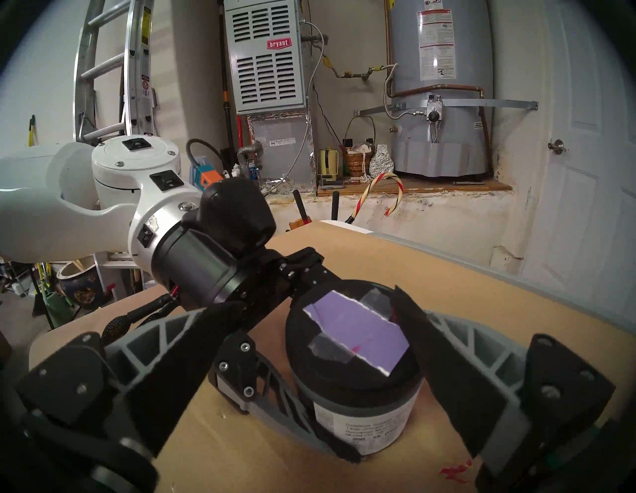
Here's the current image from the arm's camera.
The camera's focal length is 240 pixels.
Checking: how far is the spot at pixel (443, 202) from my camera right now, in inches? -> 50.0in
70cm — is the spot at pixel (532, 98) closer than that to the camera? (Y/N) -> N
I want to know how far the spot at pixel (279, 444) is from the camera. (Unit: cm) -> 13.5cm
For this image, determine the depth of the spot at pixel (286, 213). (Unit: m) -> 1.313m
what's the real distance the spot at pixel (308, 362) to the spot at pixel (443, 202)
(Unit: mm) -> 1386mm
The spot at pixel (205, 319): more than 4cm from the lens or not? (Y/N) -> Y
